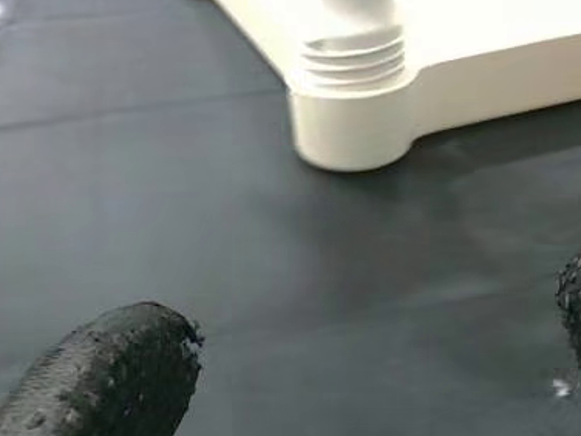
Question: Is distance camera to the socket @ (353, 68) smaller than 200 mm? Answer yes or no.
Answer: no

Question: Which of the surface at (51, 37) and the surface at (487, 158) is the camera farther from?
Answer: Farther: the surface at (51, 37)

Question: How do the surface at (543, 401) and the surface at (331, 195) compare, which is closer to the camera?
Answer: The surface at (543, 401), it seems.

Question: Which has the larger depth value, the surface at (298, 262) or the surface at (176, 104)?
Answer: The more distant is the surface at (176, 104).

Question: What's the z-distance of the surface at (248, 330) from the camera? [mm]
Answer: 187 mm from the camera.

